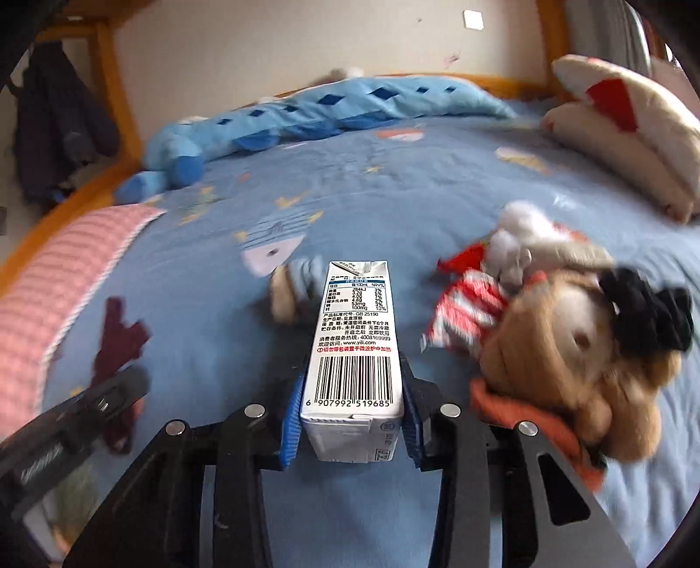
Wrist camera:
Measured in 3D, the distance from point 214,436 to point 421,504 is 0.106 meters.
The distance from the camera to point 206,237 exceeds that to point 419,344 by 0.204 meters.
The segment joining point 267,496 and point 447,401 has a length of 0.116 meters.
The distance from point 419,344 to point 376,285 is 0.060 meters.
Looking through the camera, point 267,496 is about 0.116 meters away.
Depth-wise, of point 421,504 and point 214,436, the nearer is point 214,436.
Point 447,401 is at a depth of 0.085 meters.
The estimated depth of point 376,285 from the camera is 0.146 meters.
